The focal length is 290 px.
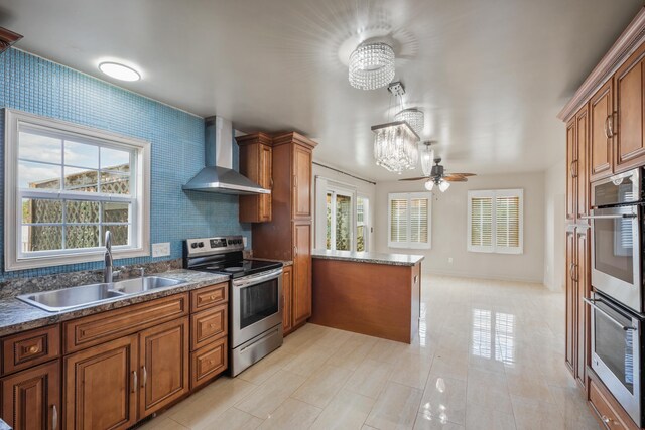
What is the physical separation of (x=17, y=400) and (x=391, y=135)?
2.63 m

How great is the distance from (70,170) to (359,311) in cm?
302

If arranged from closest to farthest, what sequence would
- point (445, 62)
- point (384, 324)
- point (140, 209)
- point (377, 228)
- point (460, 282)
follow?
point (445, 62)
point (140, 209)
point (384, 324)
point (460, 282)
point (377, 228)

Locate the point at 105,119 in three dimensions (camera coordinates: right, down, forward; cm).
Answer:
(-167, -74, 223)

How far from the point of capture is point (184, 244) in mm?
2785

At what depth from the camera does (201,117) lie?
2953 millimetres

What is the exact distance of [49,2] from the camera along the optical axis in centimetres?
140

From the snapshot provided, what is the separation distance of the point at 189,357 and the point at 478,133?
3.69m

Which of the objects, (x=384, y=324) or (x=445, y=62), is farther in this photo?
(x=384, y=324)

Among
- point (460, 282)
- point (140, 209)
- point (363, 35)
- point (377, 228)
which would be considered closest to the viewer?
point (363, 35)

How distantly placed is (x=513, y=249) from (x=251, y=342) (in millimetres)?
6057

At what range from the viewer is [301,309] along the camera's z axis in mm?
3488

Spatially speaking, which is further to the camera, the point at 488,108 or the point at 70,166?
the point at 488,108

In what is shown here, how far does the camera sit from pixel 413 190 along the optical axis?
24.2 feet

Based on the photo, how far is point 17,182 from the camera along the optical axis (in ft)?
5.96

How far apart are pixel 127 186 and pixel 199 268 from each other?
0.93 metres

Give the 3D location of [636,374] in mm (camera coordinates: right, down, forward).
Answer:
(1541, 782, 1426)

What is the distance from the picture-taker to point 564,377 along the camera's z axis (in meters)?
2.50

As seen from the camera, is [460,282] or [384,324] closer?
[384,324]

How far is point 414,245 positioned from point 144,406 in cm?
652

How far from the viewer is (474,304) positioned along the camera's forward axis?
4598mm

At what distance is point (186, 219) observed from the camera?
2.82 m

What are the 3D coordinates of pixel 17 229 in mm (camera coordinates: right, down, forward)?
(-1898, 88, 1808)
